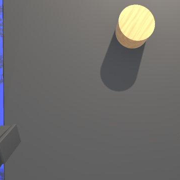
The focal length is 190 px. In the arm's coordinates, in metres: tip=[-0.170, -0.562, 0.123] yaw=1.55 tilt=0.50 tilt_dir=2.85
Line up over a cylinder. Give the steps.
Cylinder: pixel (134, 26)
Going straight down, the gripper lands at: (94, 113)
Error right in the image: about 0.054 m
Error up in the image: about 0.115 m
Image right, in the arm's axes = (cos(yaw), sin(yaw)) = (cos(1.55), sin(1.55)) = (0.021, 1.000)
Image up, in the arm's axes = (-sin(yaw), cos(yaw)) = (-1.000, 0.021)
Move = error right * image right + error up * image up = 0.054 * (0.021, 1.000) + 0.115 * (-1.000, 0.021) = (-0.114, 0.056) m
New position = tip + move = (-0.170, -0.562) + (-0.114, 0.056) = (-0.284, -0.506) m
Length of the move = sqrt((-0.114)^2 + 0.056^2) = 0.127 m
Lined up before moving (within 0.02 m)? 0.127 >= 0.02, so no
